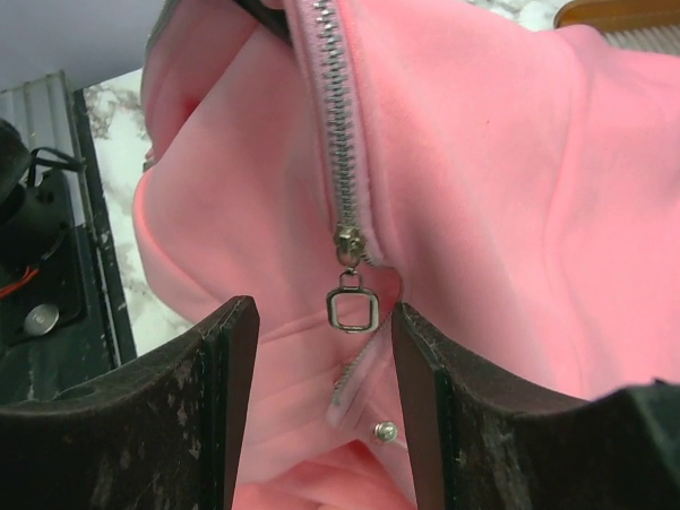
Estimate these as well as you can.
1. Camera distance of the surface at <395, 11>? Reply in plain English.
Along the camera's viewing axis, the surface at <395, 11> is 16.6 centimeters out.
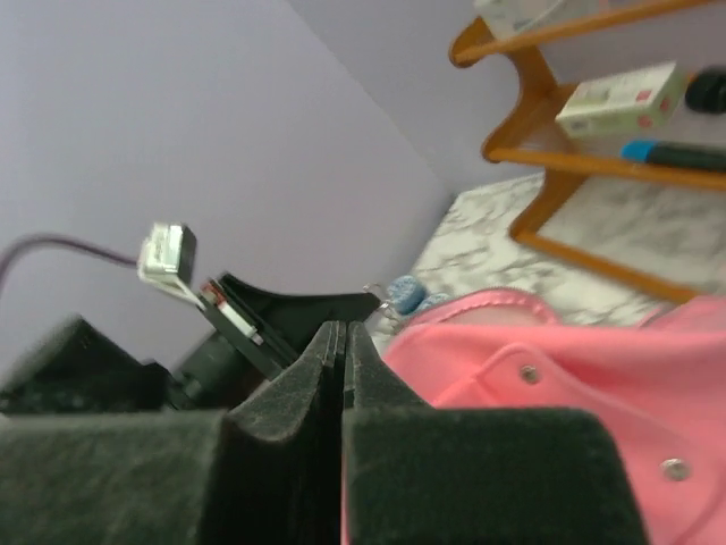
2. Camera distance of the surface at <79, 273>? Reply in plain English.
Along the camera's viewing axis, the surface at <79, 273> is 61.4 centimeters out.
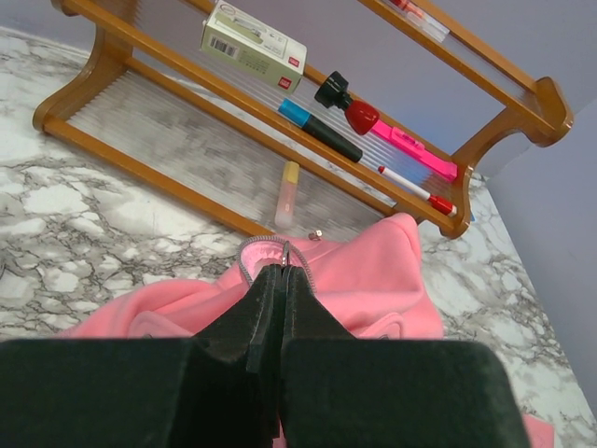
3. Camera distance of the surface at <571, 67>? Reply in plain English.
Along the camera's viewing axis, the surface at <571, 67> is 65.2 centimeters out.
